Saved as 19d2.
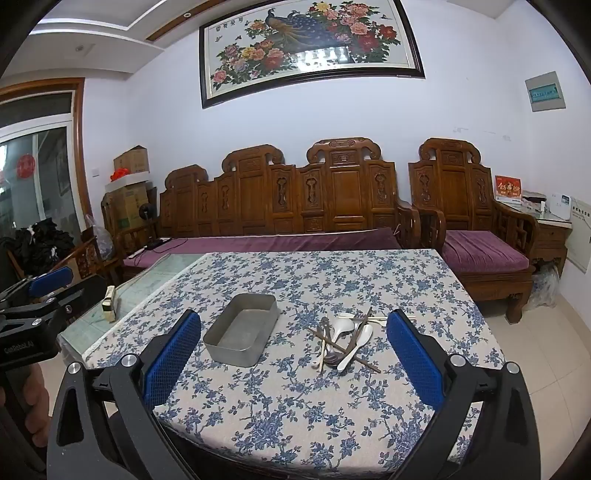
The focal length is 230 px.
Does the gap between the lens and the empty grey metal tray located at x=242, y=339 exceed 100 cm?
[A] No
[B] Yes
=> A
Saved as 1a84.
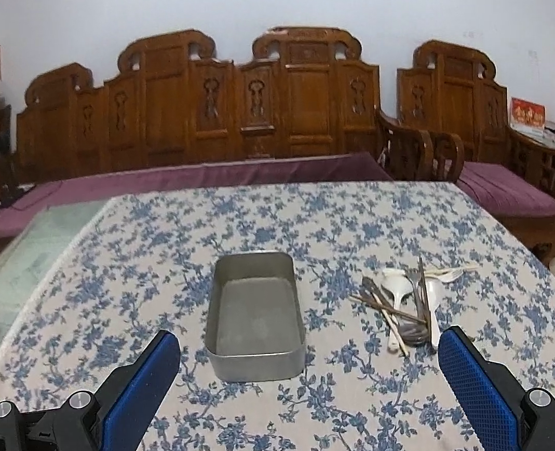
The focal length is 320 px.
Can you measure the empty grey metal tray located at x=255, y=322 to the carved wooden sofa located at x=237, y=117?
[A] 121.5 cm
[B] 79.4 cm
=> A
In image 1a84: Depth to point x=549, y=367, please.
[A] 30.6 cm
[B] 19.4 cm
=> A
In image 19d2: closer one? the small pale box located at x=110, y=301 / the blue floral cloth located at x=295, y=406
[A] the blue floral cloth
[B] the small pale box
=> A
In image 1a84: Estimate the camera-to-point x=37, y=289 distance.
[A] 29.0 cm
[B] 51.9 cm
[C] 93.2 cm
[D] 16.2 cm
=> B
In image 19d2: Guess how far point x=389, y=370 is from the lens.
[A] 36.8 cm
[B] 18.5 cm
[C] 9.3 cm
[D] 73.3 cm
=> A
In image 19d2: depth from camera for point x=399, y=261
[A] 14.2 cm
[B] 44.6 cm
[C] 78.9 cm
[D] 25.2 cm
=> C
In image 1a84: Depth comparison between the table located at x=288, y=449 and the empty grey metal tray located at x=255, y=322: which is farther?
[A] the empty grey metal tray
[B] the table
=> A
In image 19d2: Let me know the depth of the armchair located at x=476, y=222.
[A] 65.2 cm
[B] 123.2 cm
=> B
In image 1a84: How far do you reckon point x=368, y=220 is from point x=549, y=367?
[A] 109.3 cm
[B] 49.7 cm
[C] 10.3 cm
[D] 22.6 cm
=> B
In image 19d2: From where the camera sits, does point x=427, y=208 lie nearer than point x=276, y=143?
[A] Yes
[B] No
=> A
